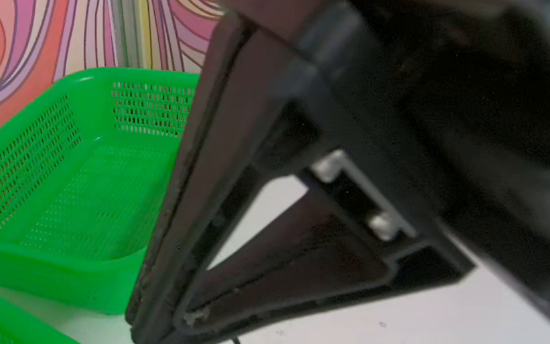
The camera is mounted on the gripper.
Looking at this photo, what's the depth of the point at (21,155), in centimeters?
52.1

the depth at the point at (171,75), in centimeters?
63.9

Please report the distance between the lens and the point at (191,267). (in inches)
4.1

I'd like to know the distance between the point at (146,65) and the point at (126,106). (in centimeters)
11.3

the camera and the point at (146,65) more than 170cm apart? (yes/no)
No

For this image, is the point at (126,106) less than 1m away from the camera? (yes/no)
Yes

